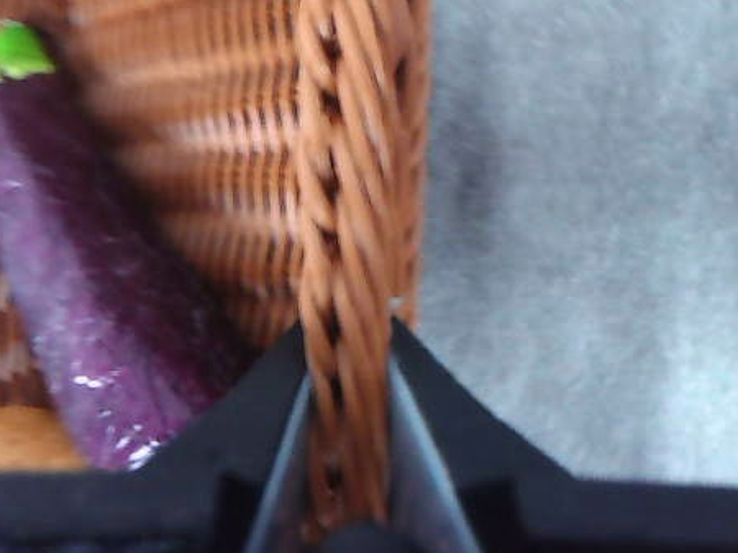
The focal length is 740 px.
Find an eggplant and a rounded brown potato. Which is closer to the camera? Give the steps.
Eggplant: at (135, 347), depth ≈ 16.5 cm
Rounded brown potato: at (0, 438), depth ≈ 20.3 cm
Compare the depths: 16.5 < 20.3
Answer: eggplant
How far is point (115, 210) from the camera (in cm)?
19.1
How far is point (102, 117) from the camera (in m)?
0.225
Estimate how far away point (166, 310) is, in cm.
17.3
